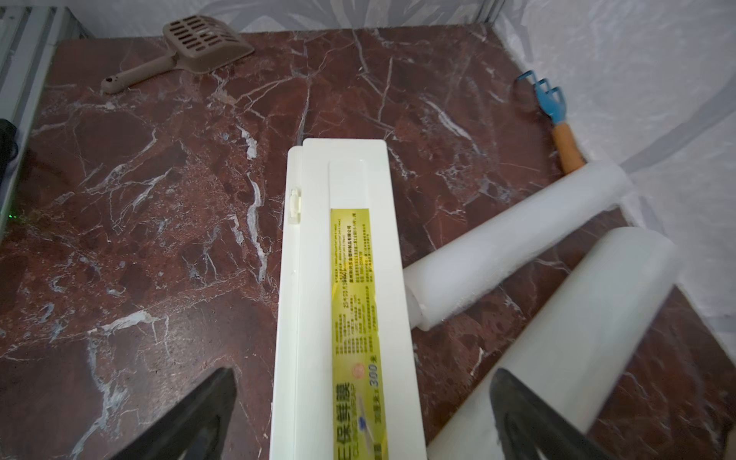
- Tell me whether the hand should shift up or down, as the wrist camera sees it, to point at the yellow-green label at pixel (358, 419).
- down
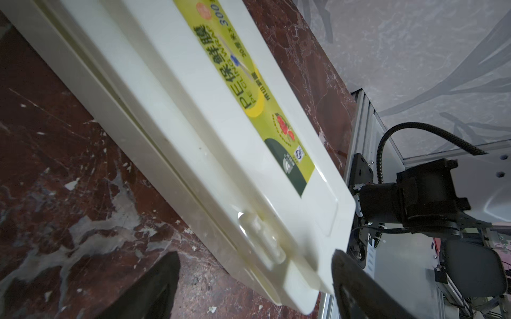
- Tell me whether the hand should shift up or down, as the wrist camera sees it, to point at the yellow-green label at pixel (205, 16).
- up
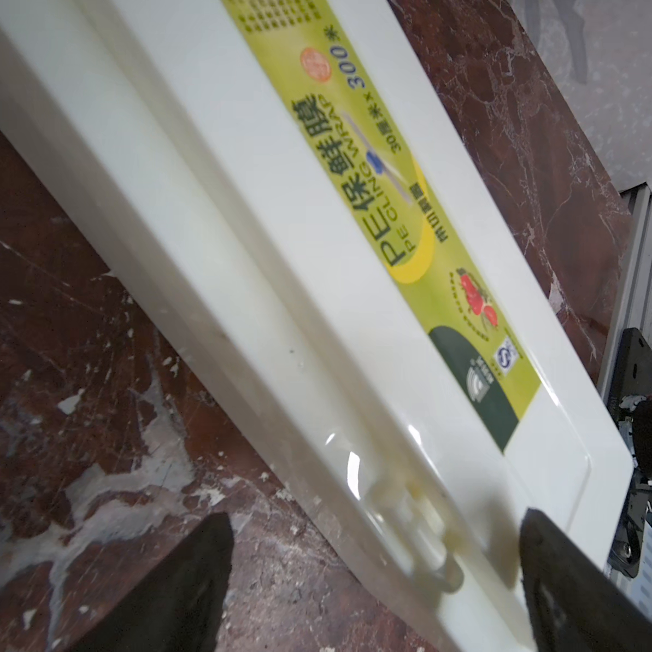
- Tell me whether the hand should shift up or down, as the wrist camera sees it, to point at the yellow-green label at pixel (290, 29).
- up
